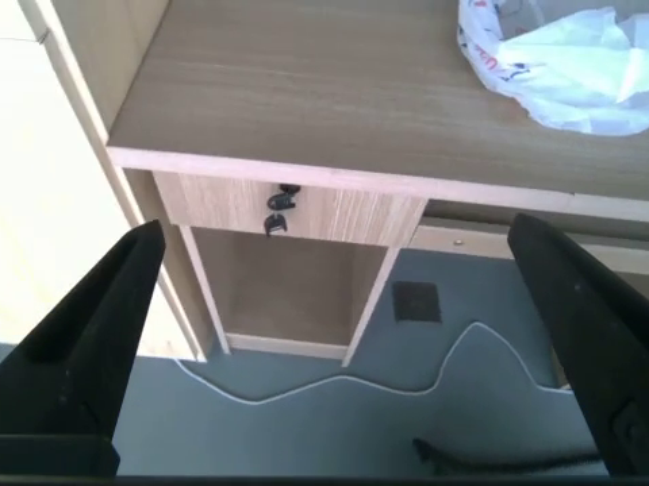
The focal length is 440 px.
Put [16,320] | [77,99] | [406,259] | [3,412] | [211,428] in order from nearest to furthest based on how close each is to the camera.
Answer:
[3,412]
[77,99]
[16,320]
[211,428]
[406,259]

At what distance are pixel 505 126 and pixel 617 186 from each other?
0.119m

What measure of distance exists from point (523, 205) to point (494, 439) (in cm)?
77.0

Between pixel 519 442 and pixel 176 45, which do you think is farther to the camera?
pixel 519 442

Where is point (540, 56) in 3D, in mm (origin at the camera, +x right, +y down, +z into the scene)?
(208, -181, 442)

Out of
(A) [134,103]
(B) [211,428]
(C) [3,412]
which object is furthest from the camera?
(B) [211,428]

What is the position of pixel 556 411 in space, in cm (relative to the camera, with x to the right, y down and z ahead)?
(54.4, 39.7, 106.0)

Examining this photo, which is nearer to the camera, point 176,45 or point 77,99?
point 77,99

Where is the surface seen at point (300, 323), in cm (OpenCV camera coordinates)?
(-5.0, 17.7, 95.4)

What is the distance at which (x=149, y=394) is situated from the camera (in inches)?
38.57

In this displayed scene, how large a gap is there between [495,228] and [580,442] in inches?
30.84

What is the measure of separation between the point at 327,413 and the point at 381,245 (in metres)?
0.592

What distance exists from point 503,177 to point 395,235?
0.481 feet

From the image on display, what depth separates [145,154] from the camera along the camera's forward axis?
0.415 metres

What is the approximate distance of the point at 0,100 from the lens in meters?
0.344

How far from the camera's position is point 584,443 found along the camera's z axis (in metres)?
1.031

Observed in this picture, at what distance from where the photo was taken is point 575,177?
0.444 m

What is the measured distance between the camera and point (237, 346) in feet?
3.279

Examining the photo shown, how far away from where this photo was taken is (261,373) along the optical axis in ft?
3.373

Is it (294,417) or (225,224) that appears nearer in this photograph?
(225,224)

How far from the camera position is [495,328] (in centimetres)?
115.5

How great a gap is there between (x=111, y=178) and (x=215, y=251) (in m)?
0.312

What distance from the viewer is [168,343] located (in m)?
0.849
